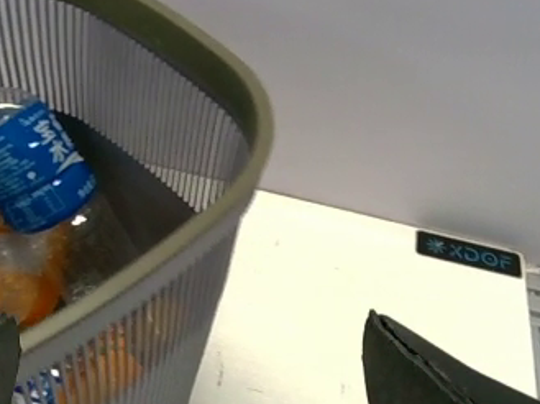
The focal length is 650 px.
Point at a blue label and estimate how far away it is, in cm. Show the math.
Location: (28, 165)
Endpoints: (0, 125), (64, 219)
Apparent span = √((64 − 0)² + (219 − 125)²) = 114 px
True span ≈ 6.7 cm
Depth = focal length × true span ÷ apparent span = 650 × 6.7 ÷ 114 = 38.2 cm
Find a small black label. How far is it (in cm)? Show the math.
Location: (437, 247)
Endpoints: (417, 241), (520, 266)
Apparent span = √((520 − 417)² + (266 − 241)²) = 106 px
True span ≈ 11.0 cm
Depth = focal length × true span ÷ apparent span = 650 × 11.0 ÷ 106 = 67.5 cm
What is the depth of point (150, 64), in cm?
36.2
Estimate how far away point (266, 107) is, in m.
0.29
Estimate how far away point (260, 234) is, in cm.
65.5
